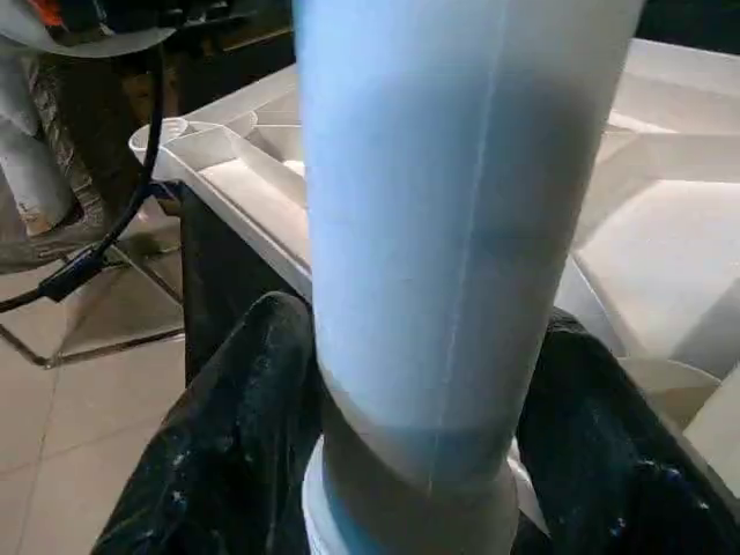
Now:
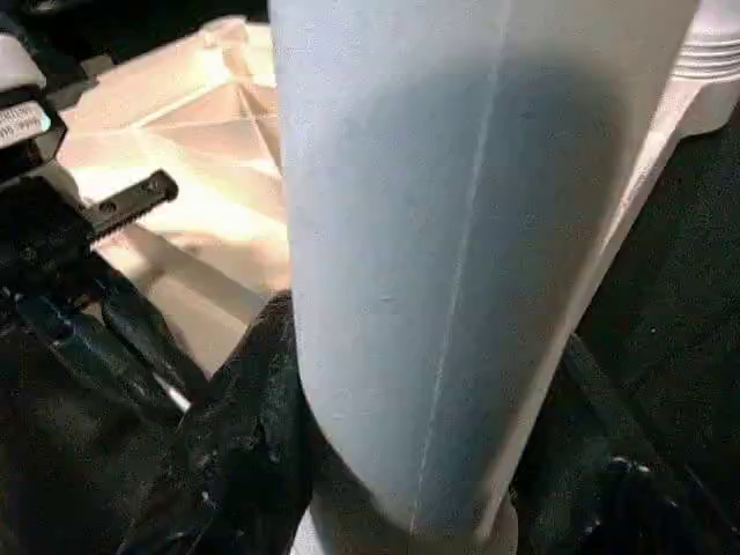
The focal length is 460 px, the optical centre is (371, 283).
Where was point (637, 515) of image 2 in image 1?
on the gripper
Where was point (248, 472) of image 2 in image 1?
on the gripper
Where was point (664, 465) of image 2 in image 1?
on the gripper
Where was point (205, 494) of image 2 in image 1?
on the gripper
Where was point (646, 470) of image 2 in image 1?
on the gripper
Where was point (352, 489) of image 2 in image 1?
on the gripper
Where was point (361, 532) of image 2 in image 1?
on the gripper
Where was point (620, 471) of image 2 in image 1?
on the gripper
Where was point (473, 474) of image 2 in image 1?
on the gripper
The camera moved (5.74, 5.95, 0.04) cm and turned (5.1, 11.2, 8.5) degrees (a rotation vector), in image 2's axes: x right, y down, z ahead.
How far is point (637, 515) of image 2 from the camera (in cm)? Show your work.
In image 1: it moves with the camera, so can't triangulate
Depth ≈ 5.8 cm
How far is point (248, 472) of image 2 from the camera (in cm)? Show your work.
In image 1: it moves with the camera, so can't triangulate
Depth ≈ 5.8 cm
